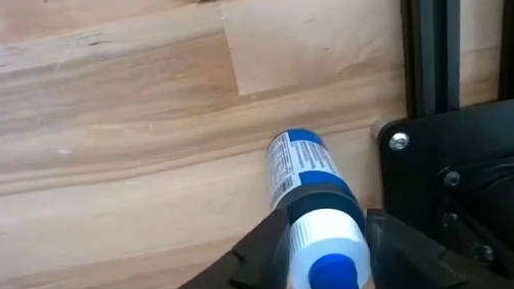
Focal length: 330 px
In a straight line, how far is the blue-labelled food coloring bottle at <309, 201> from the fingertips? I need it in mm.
9 mm.
